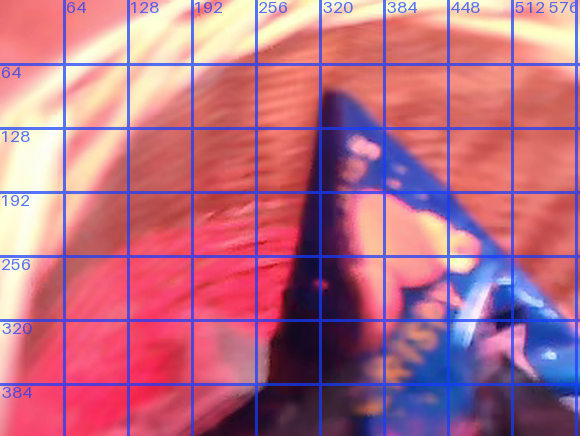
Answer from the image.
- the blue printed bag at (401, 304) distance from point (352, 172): 2 cm
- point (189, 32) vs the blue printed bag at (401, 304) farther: point (189, 32)
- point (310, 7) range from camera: 17 cm
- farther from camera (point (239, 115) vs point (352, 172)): point (239, 115)
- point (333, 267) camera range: 12 cm
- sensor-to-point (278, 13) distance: 17 cm
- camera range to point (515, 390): 11 cm
